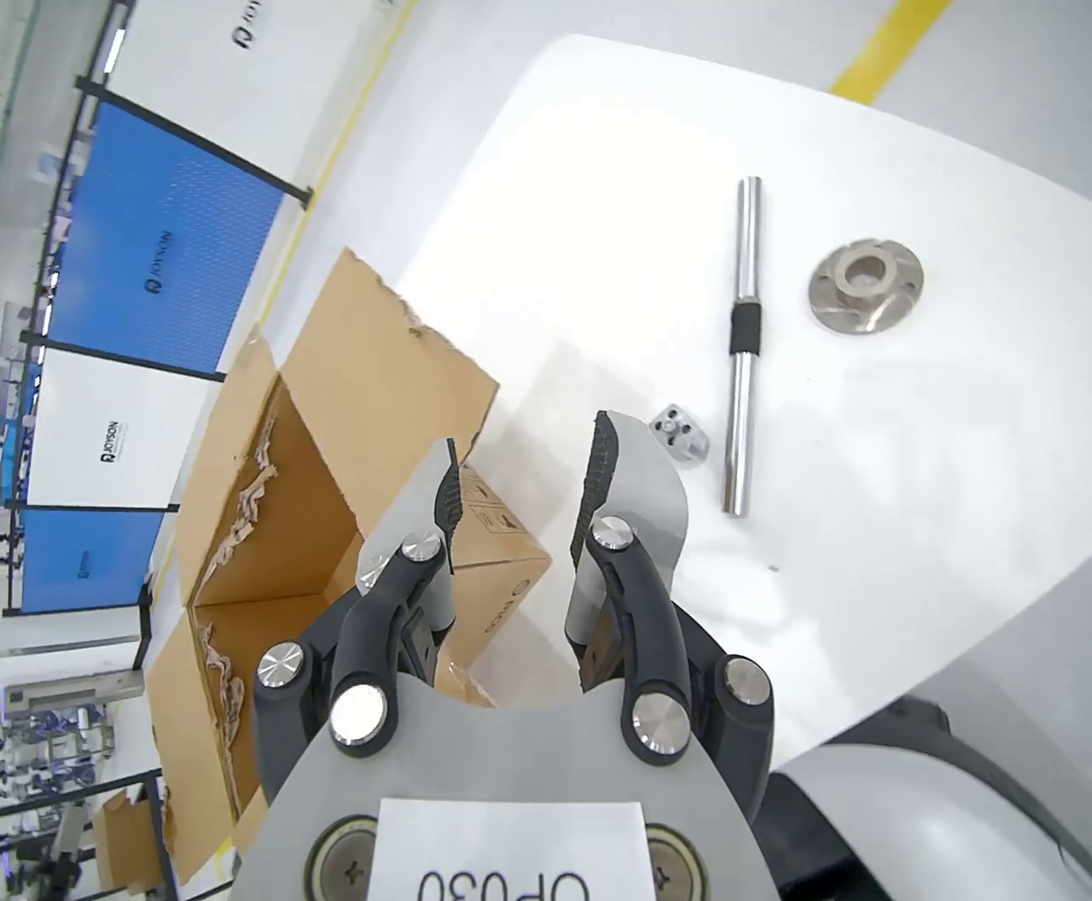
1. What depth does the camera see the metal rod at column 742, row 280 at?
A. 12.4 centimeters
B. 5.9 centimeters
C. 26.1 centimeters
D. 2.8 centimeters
C.
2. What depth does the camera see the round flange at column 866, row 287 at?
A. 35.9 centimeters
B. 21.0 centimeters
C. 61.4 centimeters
B.
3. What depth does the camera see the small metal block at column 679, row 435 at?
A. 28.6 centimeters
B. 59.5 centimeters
A.
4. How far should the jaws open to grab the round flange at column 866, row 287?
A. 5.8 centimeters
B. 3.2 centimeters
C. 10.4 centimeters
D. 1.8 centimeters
A.
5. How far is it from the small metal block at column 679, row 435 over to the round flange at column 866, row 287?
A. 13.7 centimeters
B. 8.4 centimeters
A.
